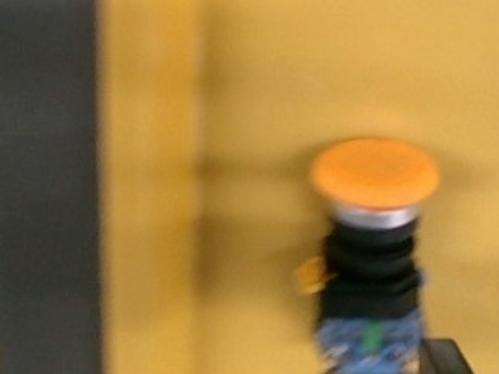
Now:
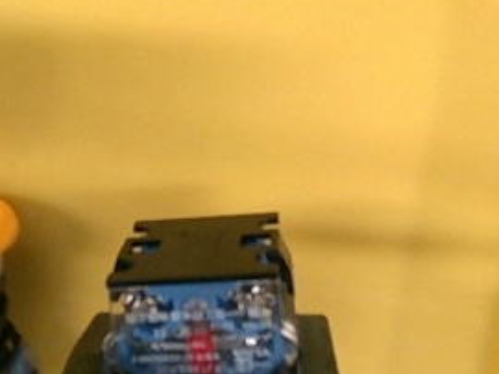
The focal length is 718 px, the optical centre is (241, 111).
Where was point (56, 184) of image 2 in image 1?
[447, 131]
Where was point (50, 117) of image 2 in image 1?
[449, 75]
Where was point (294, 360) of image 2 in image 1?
on the gripper
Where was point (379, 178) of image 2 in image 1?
out of view
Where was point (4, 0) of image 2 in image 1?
out of view
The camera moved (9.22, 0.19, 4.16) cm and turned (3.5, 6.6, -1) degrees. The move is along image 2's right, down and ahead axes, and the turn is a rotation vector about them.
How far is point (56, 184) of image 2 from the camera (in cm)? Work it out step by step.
In image 1: (447, 131)
Lens distortion: small
Without the rotation = (447, 131) rotated by (-3.5, -6.6, 1) degrees = (360, 177)
Disparity in x = 360 - 56 = 304 px
Pixels from centre = 360 - 241 = 119 px
Depth = (focal length · move right - pixels from centre · move ahead) / disparity = (718 · 9.22 - 119 · 4.16) / 304 = (6619.96 - 495.04) / 304 = 6124.92 / 304 = 20.1 cm
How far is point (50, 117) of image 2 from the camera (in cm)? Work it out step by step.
In image 1: (449, 75)
Lens distortion: small
Without the rotation = (449, 75) rotated by (-3.5, -6.6, 1) degrees = (362, 122)
Disparity in x = 362 - 50 = 312 px
Pixels from centre = 362 - 241 = 121 px
Depth = (focal length · move right - pixels from centre · move ahead) / disparity = (718 · 9.22 - 121 · 4.16) / 312 = (6619.96 - 503.36) / 312 = 6116.6 / 312 = 19.6 cm
